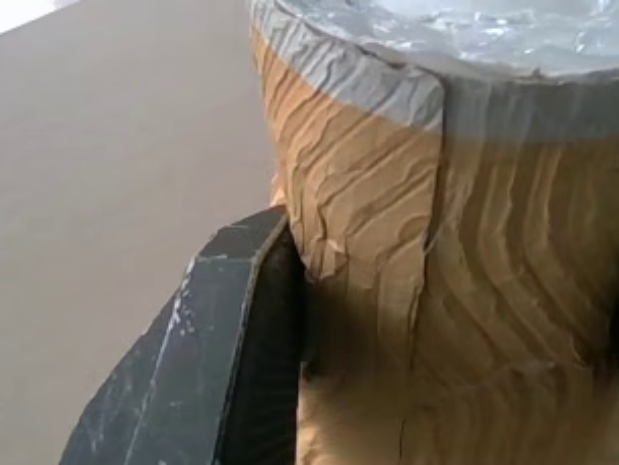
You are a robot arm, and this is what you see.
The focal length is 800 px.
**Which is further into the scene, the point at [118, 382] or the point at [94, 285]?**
My answer is the point at [94, 285].

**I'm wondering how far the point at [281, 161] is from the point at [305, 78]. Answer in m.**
It's about 0.015 metres.

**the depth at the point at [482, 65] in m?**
Somewhere near 0.069 metres.

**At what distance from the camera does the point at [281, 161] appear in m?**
That's 0.091 metres.

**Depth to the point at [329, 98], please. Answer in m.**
About 0.076 metres from the camera.

